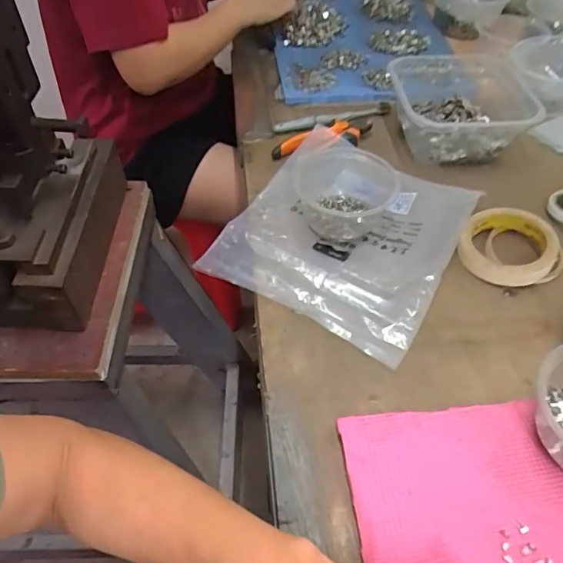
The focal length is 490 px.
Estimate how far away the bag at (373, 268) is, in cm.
54.7
